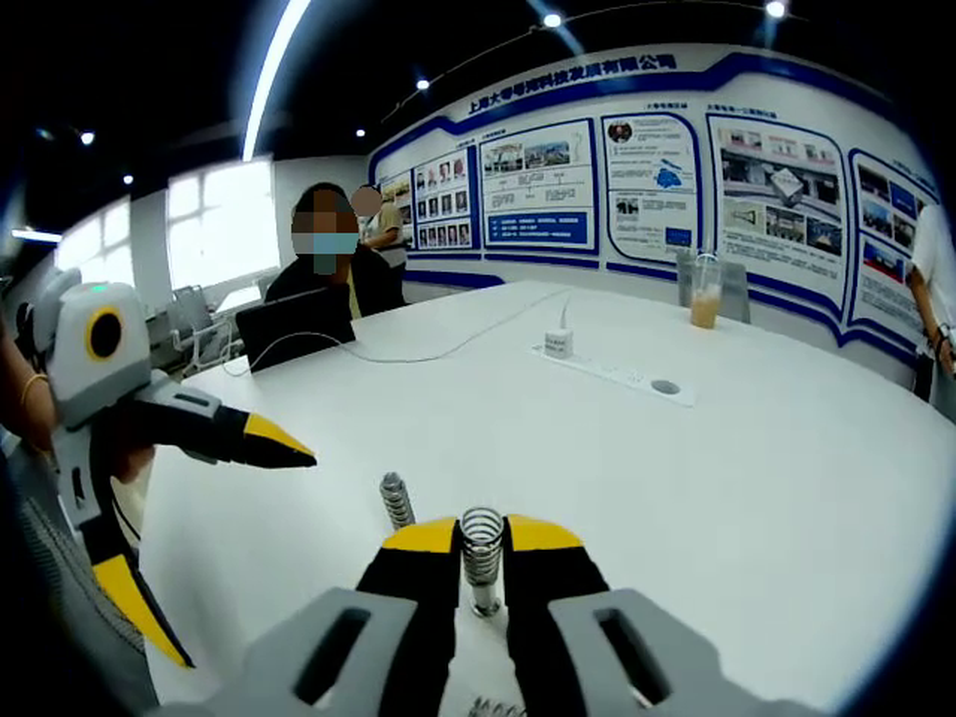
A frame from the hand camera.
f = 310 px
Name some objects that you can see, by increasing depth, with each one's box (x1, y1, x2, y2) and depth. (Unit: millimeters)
1. white power strip: [532, 345, 696, 408]; 338 mm
2. white power adapter: [545, 297, 574, 358]; 446 mm
3. black laptop: [236, 284, 356, 372]; 488 mm
4. gray office chair: [677, 249, 751, 324]; 1157 mm

